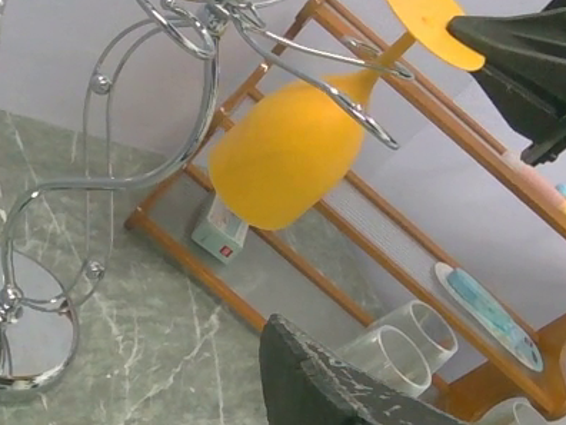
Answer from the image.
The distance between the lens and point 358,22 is 71 cm.
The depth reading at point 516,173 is 67 cm.
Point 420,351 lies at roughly 57 cm from the camera.
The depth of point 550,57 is 37 cm.
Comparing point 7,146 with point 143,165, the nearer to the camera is point 7,146.
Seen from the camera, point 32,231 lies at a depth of 57 cm.
